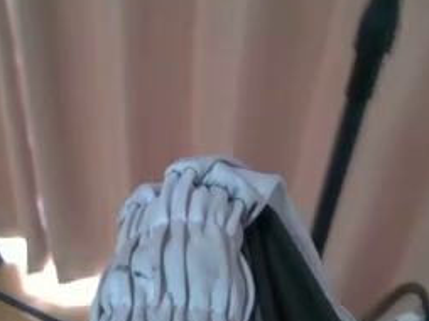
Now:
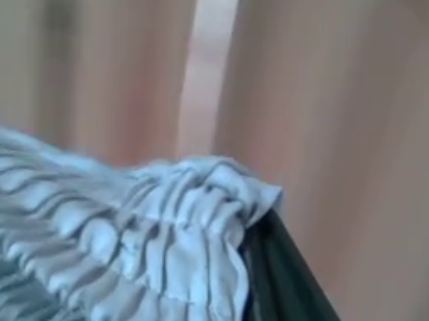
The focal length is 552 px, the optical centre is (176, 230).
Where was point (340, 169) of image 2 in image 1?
[154, 22]
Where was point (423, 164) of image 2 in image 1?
[219, 0]
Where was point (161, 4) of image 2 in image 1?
out of view
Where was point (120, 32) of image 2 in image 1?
out of view
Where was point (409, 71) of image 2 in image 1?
out of view
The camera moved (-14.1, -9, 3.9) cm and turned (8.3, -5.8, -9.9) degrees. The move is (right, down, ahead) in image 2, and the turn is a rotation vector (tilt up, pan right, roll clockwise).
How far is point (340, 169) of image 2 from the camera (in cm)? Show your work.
In image 1: (154, 22)
Lens distortion: small
Without the rotation = (154, 22) rotated by (-8.3, 5.8, 9.9) degrees = (238, 112)
Shift in x = 238 - 340 = -102 px
Pixels from centre = 238 - 176 = 62 px
Depth = (focal length * move right - pixels from centre * move ahead) / shift = (552 * (-14.1) - 62 * 3.9) / (-102) = (-7783.2 - 241.8) / (-102) = -8025 / (-102) = 78.7 cm
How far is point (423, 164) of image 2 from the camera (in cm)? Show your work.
In image 1: (219, 0)
Lens distortion: small
Without the rotation = (219, 0) rotated by (-8.3, 5.8, 9.9) degrees = (304, 101)
Shift in x = 304 - 423 = -119 px
Pixels from centre = 304 - 176 = 128 px
Depth = (focal length * move right - pixels from centre * move ahead) / shift = (552 * (-14.1) - 128 * 3.9) / (-119) = (-7783.2 - 499.2) / (-119) = -8282.4 / (-119) = 69.6 cm
